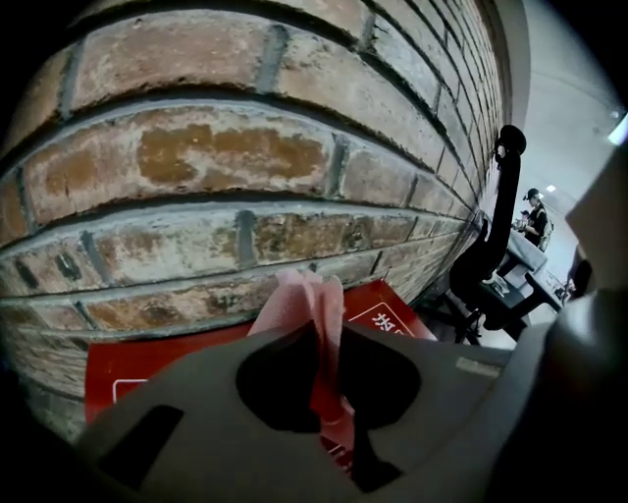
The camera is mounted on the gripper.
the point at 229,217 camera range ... 85 mm
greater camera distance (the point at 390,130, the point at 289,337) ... the point at 390,130
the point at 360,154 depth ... 104 mm
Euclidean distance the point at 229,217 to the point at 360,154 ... 108 mm
